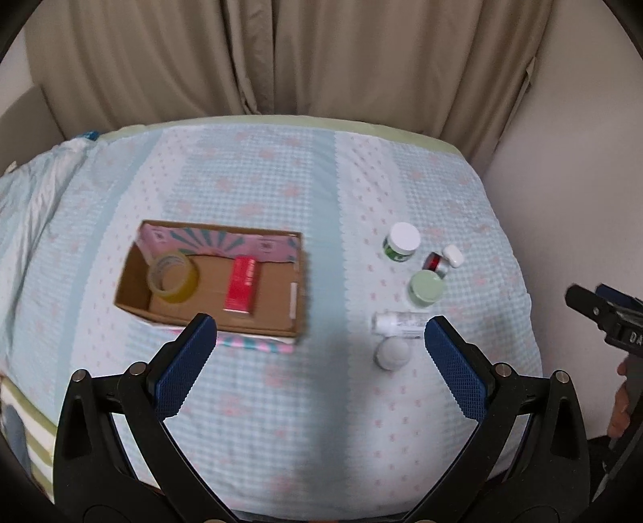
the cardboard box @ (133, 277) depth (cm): 34.7
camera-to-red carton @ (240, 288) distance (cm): 40.2
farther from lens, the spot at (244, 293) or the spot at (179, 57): spot at (179, 57)
